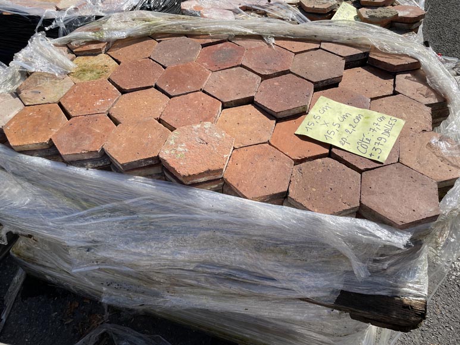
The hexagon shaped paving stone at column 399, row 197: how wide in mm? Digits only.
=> 152
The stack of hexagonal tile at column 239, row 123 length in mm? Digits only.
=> 1048
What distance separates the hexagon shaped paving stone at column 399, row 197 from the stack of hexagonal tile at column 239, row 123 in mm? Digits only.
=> 372
